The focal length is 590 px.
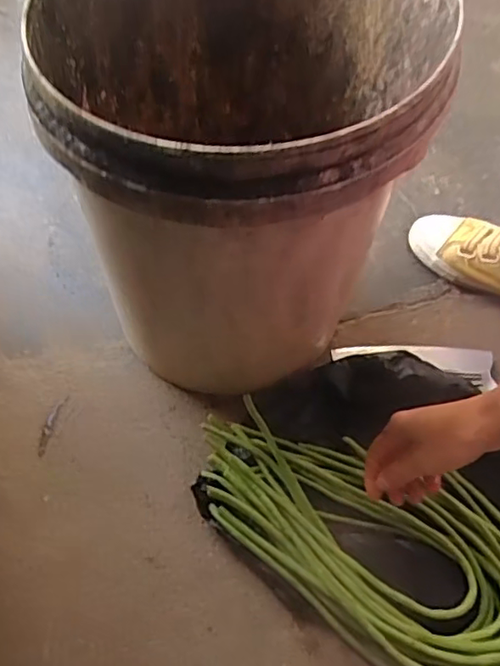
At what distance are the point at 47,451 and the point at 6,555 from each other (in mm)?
117

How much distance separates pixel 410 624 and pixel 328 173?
401 millimetres

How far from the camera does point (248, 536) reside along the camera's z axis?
0.569 m

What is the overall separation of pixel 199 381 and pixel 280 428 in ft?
0.341

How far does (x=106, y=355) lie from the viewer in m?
0.724

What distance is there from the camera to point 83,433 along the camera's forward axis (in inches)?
26.13

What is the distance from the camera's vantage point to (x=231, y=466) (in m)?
0.598

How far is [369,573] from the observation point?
564mm

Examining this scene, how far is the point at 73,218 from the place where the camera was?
84.4 cm

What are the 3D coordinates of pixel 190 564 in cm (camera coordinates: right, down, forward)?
(-6.2, 23.8, 59.3)

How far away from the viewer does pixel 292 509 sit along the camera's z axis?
58.7cm

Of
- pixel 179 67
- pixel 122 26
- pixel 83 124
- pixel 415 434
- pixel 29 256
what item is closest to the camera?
pixel 83 124

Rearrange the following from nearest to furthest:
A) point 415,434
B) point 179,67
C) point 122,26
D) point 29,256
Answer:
point 415,434 < point 122,26 < point 179,67 < point 29,256

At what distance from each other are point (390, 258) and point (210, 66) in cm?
34.2

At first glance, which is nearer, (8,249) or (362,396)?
(362,396)

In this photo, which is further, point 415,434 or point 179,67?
point 179,67

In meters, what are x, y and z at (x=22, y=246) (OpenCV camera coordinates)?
(-0.334, -0.125, 0.843)

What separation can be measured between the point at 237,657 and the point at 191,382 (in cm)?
27.9

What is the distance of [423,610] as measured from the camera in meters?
0.550

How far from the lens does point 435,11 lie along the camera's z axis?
501mm

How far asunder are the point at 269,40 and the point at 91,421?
0.459 m

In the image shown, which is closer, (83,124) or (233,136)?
(83,124)

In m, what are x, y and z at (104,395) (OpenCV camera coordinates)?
(-0.175, 0.076, 0.691)
